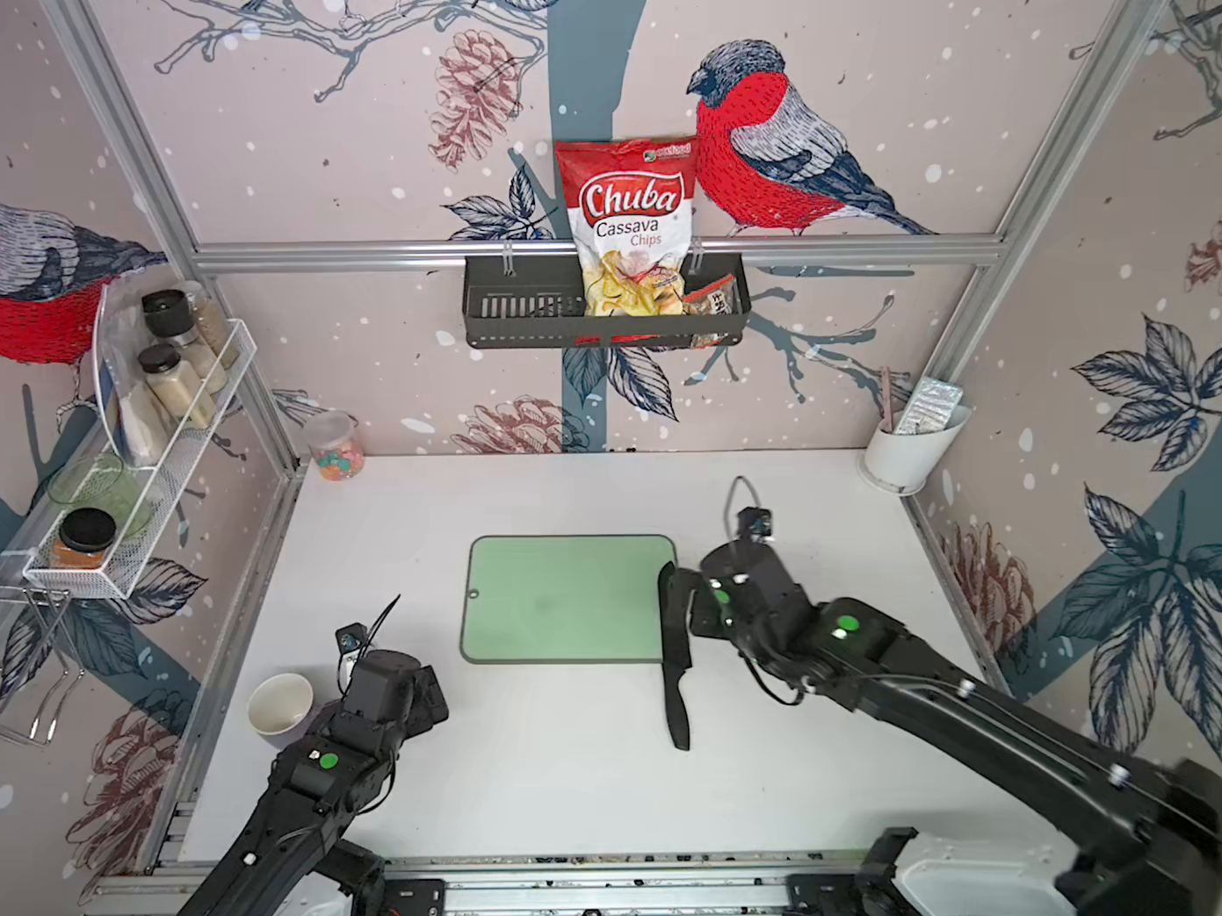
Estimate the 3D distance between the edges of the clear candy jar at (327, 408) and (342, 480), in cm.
13.5
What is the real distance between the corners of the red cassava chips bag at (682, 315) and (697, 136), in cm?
21.5
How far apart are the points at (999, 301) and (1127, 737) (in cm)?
63.4
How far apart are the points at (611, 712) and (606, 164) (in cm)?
71.8
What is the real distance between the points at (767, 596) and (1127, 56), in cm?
79.7
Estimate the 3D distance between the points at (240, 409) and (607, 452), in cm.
68.0
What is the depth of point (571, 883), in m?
0.776
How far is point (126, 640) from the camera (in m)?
0.836
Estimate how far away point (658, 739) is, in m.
0.893
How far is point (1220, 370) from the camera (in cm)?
65.7
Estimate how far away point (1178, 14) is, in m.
0.697
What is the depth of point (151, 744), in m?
0.874
